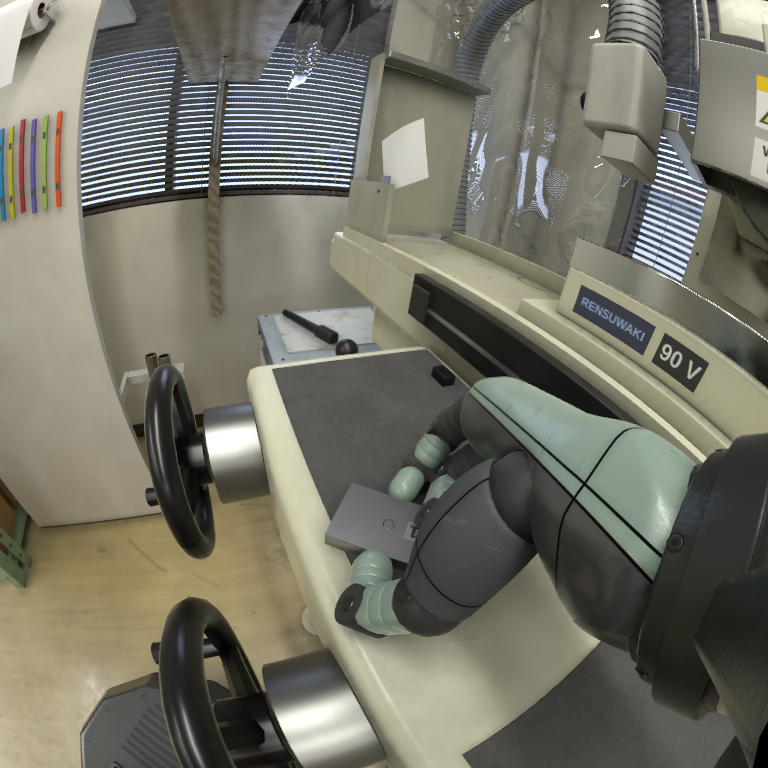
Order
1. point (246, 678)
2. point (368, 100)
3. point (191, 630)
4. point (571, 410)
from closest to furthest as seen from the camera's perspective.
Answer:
point (571, 410) → point (191, 630) → point (246, 678) → point (368, 100)

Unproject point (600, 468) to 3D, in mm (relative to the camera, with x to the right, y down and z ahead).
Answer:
(49, 19, 62)

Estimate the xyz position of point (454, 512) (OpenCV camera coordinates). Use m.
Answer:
(0.020, 0.037, 0.089)

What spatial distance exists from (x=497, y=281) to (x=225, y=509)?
1.16m

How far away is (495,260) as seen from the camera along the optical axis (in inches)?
23.65

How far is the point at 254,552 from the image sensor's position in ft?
3.18

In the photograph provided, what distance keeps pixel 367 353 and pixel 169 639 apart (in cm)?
30.9

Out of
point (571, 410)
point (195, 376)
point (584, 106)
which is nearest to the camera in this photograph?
point (571, 410)

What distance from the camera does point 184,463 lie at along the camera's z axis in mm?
241

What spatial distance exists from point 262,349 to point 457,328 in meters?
0.84

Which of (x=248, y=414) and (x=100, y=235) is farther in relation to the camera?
(x=100, y=235)

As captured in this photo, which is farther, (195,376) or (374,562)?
(195,376)

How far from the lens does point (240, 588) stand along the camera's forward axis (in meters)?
0.85

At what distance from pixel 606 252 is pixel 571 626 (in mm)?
307

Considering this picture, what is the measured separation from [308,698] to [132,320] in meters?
1.34

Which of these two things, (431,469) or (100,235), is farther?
(100,235)

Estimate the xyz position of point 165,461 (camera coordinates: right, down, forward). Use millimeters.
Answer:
(-144, 51, 183)

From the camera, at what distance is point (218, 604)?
0.78m

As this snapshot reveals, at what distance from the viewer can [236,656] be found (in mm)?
170

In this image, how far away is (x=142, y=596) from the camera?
0.72 meters

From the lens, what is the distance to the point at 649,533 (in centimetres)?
4.4

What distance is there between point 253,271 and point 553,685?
4.353ft

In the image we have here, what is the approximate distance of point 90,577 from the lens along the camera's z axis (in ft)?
2.25
